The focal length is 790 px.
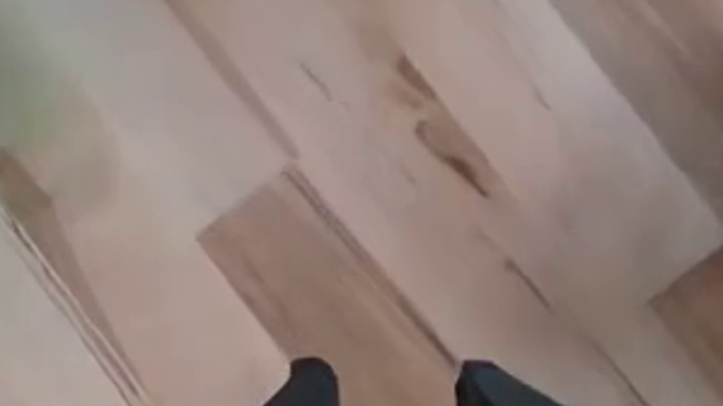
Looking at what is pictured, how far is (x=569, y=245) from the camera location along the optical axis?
0.245 meters

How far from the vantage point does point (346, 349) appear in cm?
24.7

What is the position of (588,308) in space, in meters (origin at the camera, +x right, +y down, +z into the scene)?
(0.070, 0.033, 0.244)

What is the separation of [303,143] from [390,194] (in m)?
0.032

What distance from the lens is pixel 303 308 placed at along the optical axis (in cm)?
24.8

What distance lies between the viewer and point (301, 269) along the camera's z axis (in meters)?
0.249

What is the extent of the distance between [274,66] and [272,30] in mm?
11

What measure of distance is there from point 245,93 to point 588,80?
107 mm

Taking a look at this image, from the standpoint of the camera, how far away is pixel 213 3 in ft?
0.830

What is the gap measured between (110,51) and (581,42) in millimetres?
149

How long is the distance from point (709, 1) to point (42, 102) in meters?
0.212

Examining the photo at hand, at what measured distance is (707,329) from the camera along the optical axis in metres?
0.242

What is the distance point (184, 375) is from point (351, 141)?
9.3 cm

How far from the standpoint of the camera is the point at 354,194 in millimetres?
249

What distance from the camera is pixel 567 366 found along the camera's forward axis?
0.243 m

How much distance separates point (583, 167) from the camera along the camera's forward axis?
0.245 metres

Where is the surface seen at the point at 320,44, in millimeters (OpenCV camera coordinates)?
(-13, -49, 251)

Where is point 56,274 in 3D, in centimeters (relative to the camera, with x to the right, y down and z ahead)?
(-10.0, 2.4, 25.3)
